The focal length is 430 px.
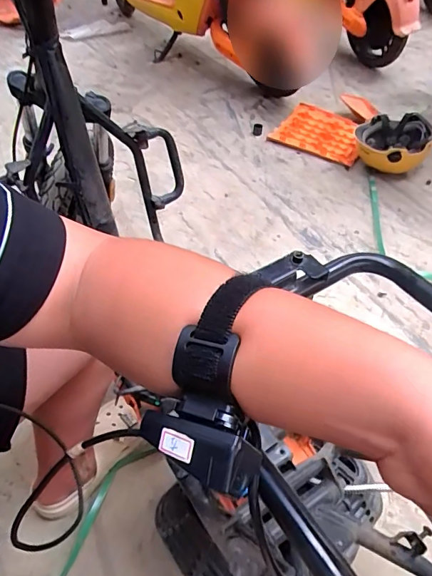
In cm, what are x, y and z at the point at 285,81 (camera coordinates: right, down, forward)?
(29.5, -87.6, 180.9)

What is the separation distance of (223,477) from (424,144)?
4.560 ft

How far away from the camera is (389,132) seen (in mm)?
1468

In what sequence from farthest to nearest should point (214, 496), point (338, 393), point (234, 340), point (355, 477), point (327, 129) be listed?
point (327, 129), point (355, 477), point (214, 496), point (234, 340), point (338, 393)

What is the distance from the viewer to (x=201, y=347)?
9.27 inches

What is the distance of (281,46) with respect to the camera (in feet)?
5.259

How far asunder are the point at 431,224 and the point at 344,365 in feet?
4.561

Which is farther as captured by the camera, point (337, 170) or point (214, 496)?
point (337, 170)

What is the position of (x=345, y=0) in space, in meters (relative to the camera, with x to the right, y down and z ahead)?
(0.532, -1.183, 1.753)

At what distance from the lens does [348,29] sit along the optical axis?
1.807m

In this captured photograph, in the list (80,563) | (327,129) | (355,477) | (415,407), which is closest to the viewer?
(415,407)

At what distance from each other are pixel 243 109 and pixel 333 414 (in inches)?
63.84

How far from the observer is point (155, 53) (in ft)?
6.039

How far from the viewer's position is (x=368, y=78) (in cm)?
183.8

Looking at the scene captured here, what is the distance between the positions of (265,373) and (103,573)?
72.8 cm

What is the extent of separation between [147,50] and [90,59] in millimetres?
254

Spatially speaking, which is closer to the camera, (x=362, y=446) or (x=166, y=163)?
(x=362, y=446)

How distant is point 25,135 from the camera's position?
829 millimetres

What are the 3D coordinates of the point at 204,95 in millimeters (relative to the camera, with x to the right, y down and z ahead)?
(-43, -748, 1654)

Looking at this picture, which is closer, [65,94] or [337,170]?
[65,94]

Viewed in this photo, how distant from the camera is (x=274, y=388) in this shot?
21.9 centimetres

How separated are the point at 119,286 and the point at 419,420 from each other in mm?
191

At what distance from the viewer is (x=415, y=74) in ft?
5.899
